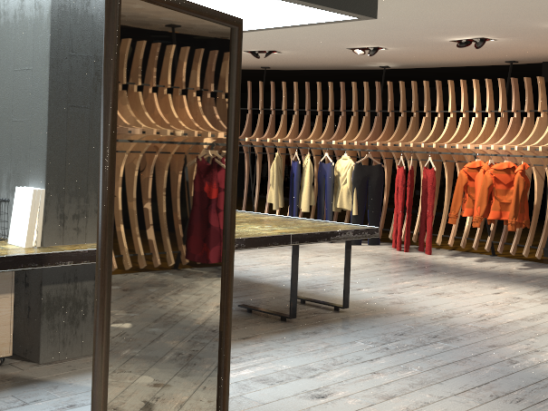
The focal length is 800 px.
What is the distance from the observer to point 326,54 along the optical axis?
11.5 m

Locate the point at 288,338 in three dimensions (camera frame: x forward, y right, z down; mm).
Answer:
(6056, 105, 989)

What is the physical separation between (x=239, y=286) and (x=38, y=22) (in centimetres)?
393

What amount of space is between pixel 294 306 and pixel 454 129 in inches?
250

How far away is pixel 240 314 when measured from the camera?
6.85 metres

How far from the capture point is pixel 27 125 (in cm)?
512

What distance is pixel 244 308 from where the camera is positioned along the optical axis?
7075 millimetres

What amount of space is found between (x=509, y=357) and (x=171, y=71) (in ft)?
13.4

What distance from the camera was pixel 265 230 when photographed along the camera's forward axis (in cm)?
652

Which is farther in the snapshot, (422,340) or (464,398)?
(422,340)

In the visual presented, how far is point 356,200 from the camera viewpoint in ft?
39.5

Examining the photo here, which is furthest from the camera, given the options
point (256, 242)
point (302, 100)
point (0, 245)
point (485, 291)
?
point (302, 100)

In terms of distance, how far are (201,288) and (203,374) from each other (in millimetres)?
311

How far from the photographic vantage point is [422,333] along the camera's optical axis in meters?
6.46

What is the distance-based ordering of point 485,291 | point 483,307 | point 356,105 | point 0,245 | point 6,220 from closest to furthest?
point 0,245
point 6,220
point 483,307
point 485,291
point 356,105

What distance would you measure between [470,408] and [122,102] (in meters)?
3.11

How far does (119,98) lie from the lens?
2.32 m

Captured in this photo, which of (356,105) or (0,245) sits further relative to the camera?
(356,105)

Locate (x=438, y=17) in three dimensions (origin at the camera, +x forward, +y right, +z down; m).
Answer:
(8.03, 1.65, -1.88)

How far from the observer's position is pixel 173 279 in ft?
8.73

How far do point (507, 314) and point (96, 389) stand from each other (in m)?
5.71

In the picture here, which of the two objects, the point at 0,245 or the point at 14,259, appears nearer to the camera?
the point at 14,259

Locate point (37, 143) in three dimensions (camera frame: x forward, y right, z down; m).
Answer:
(5.04, -1.50, -0.39)
